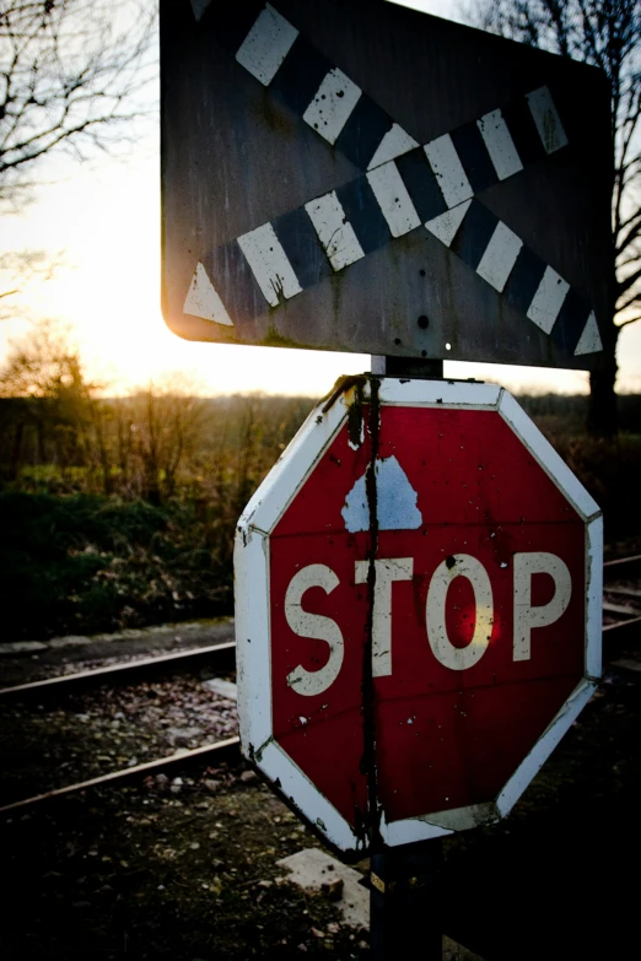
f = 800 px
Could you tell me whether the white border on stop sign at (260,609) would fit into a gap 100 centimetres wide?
yes
